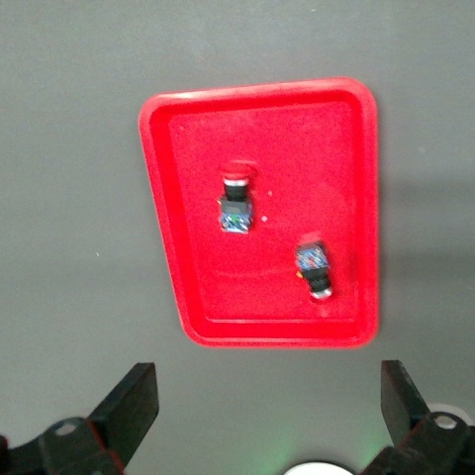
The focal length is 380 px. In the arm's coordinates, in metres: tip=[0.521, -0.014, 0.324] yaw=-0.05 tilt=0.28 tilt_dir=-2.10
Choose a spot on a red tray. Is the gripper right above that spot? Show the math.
Red tray: pixel (304, 136)
Going straight down, the gripper lands at: (321, 204)
Error right in the picture ≈ -0.020 m
Error up in the picture ≈ 0.082 m
Picture right, in the arm's axes = (cos(yaw), sin(yaw)) = (cos(-0.05), sin(-0.05)) = (0.999, -0.050)
Picture up, in the arm's axes = (-sin(yaw), cos(yaw)) = (0.050, 0.999)
Move = error right × picture right + error up × picture up = -0.020 × (0.999, -0.050) + 0.082 × (0.050, 0.999) = (-0.016, 0.083) m
Target = tip + move = (0.521, -0.014) + (-0.016, 0.083) = (0.505, 0.069) m
Distance to move = √((-0.016)² + 0.083²) = 0.085 m
Lined up (within 0.02 m)? 0.085 ≥ 0.02, so no
